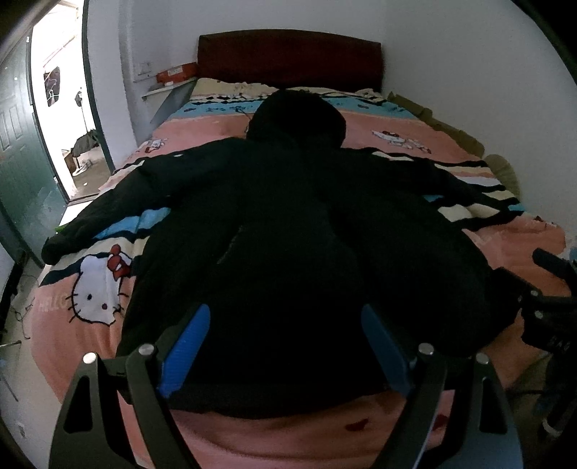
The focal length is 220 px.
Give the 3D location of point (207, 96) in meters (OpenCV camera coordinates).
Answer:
(-0.525, -0.990, 1.186)

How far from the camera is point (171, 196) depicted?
1.266 feet

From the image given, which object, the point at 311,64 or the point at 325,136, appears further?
the point at 311,64

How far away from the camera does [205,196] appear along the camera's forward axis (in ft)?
1.175

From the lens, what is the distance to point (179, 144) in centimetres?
63.3

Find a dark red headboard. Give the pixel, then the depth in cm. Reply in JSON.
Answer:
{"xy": [289, 57], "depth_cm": 121.0}

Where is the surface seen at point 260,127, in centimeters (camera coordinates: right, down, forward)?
(-6.6, -30.6, 52.9)

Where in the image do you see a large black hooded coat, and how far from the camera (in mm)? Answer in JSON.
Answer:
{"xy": [289, 235], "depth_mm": 267}

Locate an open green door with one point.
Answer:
(18, 144)

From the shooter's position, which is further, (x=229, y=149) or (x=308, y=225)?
(x=229, y=149)

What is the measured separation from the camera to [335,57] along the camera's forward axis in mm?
1228

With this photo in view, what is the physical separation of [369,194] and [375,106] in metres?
1.199

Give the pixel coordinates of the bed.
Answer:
[90, 325]

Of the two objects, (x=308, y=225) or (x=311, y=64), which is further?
(x=311, y=64)

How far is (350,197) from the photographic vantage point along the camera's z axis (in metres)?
0.366

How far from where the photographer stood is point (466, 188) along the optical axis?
0.418 metres

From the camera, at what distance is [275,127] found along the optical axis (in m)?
0.529

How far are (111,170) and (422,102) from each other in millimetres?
2147

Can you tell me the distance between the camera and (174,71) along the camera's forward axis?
1.059m

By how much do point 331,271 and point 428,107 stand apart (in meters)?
1.434

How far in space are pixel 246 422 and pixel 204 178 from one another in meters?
0.402
